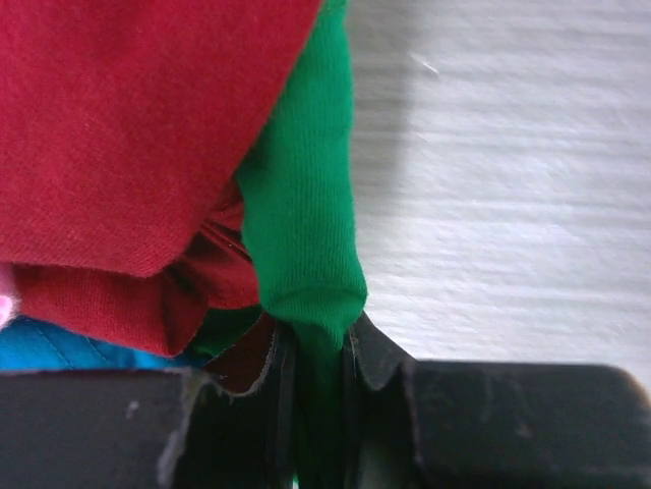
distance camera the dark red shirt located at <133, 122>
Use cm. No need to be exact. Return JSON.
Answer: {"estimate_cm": 10}
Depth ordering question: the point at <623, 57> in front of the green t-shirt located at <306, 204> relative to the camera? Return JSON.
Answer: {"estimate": false}
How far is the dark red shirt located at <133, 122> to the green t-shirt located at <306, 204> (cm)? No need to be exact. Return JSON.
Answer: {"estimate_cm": 5}
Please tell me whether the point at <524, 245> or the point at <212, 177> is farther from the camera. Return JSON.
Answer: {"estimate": "point at <524, 245>"}
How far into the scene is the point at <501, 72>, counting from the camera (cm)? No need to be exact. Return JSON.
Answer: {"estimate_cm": 14}
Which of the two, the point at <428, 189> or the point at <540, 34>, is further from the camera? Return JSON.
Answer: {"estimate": "point at <428, 189>"}
